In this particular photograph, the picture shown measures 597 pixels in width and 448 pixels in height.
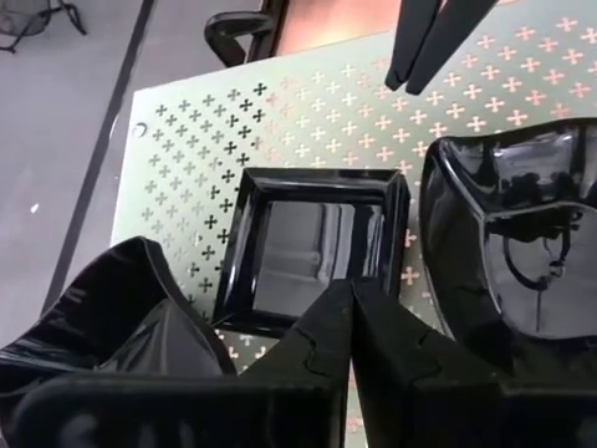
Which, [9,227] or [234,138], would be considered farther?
[9,227]

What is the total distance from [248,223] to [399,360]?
12.3 centimetres

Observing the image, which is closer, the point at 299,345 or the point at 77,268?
the point at 299,345

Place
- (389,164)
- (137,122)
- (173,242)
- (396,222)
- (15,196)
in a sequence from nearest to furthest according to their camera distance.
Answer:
(396,222) < (389,164) < (173,242) < (137,122) < (15,196)

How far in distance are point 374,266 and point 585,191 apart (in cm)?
7.8

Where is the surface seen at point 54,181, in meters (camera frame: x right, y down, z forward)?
(-1.104, -0.193, 1.849)

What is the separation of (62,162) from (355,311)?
6.879 feet

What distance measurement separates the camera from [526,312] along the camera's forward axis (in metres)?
0.130

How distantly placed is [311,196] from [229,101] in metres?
0.093

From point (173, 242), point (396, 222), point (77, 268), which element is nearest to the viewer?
point (396, 222)

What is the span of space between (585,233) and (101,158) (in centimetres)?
191.9

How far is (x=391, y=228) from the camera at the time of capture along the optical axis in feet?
0.498

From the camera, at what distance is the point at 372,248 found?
0.517 feet

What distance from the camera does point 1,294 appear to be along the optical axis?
175.4cm

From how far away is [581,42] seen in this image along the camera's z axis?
16.4 cm

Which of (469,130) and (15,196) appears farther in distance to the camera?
(15,196)

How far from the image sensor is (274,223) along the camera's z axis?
179mm

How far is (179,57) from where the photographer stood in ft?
5.795

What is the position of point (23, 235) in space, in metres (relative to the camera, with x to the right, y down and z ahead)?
(-1.226, 0.053, 1.820)

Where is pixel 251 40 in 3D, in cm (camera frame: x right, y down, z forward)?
(-4.8, -18.9, 41.8)

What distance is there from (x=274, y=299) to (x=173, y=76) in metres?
1.788

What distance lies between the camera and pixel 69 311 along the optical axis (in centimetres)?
17.6

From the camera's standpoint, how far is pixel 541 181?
0.469ft
